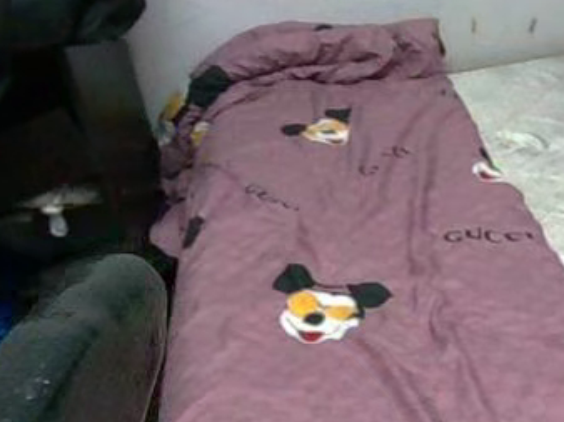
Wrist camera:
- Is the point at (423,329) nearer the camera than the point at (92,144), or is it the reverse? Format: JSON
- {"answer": "point at (423,329)"}
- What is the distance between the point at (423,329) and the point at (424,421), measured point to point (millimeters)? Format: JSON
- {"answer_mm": 121}
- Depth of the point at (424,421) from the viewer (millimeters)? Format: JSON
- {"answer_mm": 544}
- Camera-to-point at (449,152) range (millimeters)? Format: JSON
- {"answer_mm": 957}
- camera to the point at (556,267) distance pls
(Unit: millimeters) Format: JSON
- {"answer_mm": 699}
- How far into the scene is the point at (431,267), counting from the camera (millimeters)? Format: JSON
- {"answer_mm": 731}
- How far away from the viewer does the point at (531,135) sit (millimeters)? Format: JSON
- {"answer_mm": 1036}
